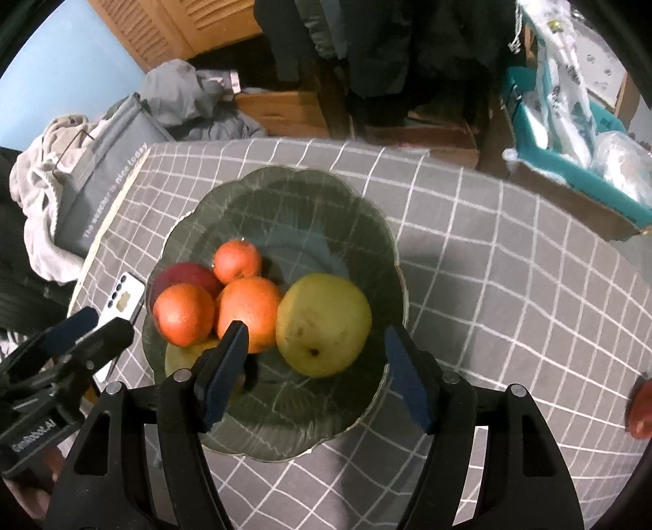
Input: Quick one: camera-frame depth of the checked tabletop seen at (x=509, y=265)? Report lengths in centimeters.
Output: 15.1
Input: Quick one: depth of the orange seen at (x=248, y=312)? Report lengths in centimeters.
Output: 16.9
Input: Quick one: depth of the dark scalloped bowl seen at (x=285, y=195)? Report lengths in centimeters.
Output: 22.9
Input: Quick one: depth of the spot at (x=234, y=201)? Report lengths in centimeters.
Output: 24.5
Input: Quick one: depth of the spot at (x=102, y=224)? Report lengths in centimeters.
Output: 35.3
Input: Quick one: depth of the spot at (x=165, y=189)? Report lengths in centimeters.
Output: 33.6
